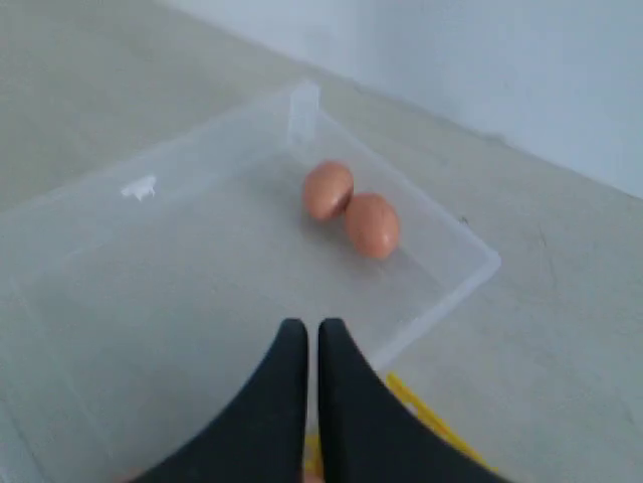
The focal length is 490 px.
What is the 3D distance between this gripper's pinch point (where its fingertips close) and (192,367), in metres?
0.246

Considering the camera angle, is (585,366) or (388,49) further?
(388,49)

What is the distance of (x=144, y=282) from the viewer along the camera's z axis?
1.230 ft

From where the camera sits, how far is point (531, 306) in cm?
39.5

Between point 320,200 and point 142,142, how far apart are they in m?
0.192

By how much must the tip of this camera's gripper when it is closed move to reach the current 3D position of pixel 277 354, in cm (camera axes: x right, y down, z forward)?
(-0.8, -0.6, -2.4)

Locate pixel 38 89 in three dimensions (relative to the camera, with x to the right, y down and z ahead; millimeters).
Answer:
(-280, -131, 498)

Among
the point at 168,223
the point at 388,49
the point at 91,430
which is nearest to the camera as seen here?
the point at 91,430

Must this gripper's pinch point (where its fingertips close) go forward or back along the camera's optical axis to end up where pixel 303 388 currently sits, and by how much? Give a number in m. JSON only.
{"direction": "back", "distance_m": 0.032}

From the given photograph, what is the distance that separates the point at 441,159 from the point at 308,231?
0.533 feet

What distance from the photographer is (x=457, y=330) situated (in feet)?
1.232

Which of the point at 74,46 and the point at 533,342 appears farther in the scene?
the point at 74,46

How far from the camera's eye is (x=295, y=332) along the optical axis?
106 mm

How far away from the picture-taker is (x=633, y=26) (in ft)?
1.228

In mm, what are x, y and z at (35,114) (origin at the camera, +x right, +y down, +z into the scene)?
(-270, -101, 476)

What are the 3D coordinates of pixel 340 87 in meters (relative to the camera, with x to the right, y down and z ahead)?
(0.022, -0.147, 0.545)

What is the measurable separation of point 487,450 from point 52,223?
0.361 metres

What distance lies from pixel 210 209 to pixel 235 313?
0.329ft

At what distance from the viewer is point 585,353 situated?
1.229ft

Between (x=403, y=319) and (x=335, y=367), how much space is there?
295mm

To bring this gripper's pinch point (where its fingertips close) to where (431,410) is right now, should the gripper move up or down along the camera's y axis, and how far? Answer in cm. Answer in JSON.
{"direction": "down", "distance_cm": 9.6}

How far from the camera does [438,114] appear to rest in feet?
1.730

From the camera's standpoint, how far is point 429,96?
51.9 centimetres

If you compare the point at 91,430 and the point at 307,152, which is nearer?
the point at 91,430

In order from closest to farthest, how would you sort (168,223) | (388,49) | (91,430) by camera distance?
(91,430) < (168,223) < (388,49)

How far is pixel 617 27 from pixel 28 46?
1.850 feet

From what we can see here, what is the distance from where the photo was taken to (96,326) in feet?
1.153
